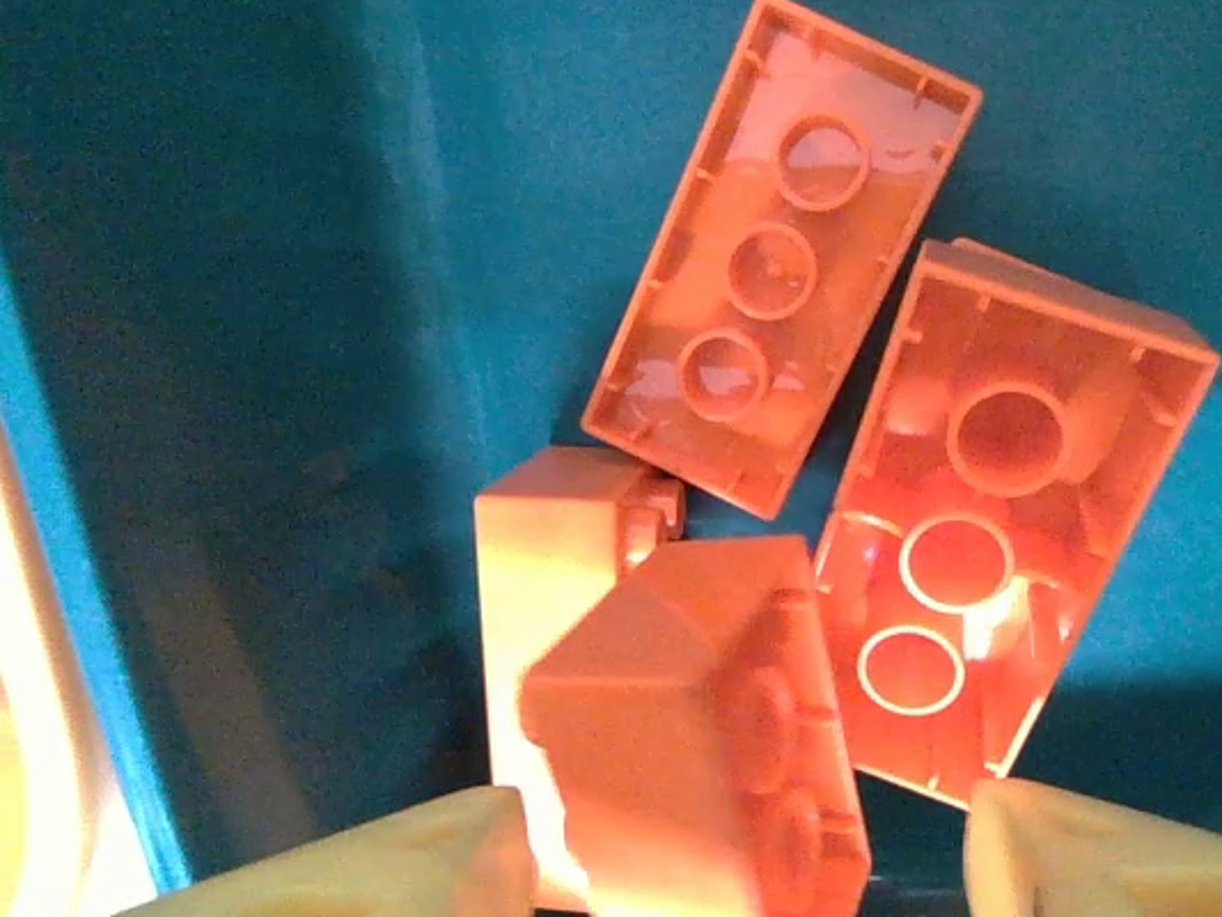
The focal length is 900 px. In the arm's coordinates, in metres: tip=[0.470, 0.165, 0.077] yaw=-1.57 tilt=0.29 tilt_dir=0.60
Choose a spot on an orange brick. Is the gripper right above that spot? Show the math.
Orange brick: pixel (714, 782)
Where the gripper would land: (751, 824)
Offset right in the image: about -0.001 m
Offset up in the image: about 0.014 m
Image right, in the arm's axes = (cos(yaw), sin(yaw)) = (cos(-1.57), sin(-1.57)) = (0.001, -1.000)
Image up, in the arm's axes = (-sin(yaw), cos(yaw)) = (1.000, 0.001)
Move = offset right * image right + offset up * image up = -0.001 * (0.001, -1.000) + 0.014 * (1.000, 0.001) = (0.014, 0.001) m
Target = tip + move = (0.470, 0.165) + (0.014, 0.001) = (0.484, 0.166) m
Length of the move = sqrt(0.014^2 + 0.001^2) = 0.014 m
Lined up (within 0.02 m)? 0.014 < 0.02, so yes
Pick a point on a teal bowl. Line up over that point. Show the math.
Teal bowl: pixel (276, 280)
Where the gripper would land: (751, 824)
Offset right in the image: about -0.067 m
Offset up in the image: about 0.057 m
Image right, in the arm's axes = (cos(yaw), sin(yaw)) = (cos(-1.57), sin(-1.57)) = (0.001, -1.000)
Image up, in the arm's axes = (-sin(yaw), cos(yaw)) = (1.000, 0.001)
Move = offset right * image right + offset up * image up = -0.067 * (0.001, -1.000) + 0.057 * (1.000, 0.001) = (0.057, 0.067) m
Target = tip + move = (0.470, 0.165) + (0.057, 0.067) = (0.527, 0.232) m
Length of the move = sqrt(0.057^2 + 0.067^2) = 0.088 m
Lined up before moving (within 0.02 m)? 0.088 >= 0.02, so no
